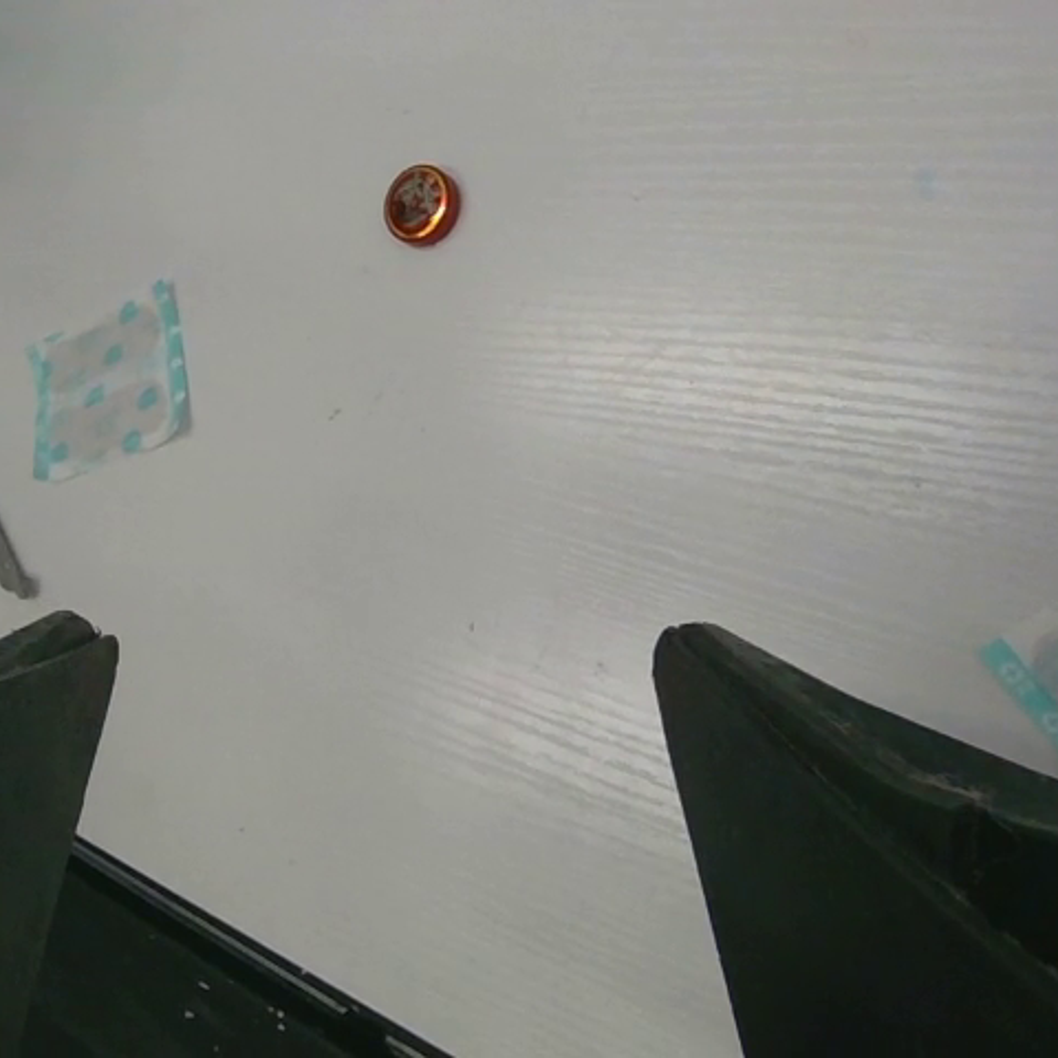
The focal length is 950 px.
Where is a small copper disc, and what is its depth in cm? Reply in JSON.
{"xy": [426, 199], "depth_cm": 31.1}
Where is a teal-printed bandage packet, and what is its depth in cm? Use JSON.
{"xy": [109, 369], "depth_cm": 39.8}
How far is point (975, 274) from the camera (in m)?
0.23
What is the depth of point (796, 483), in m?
0.26
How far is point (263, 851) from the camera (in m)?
0.35
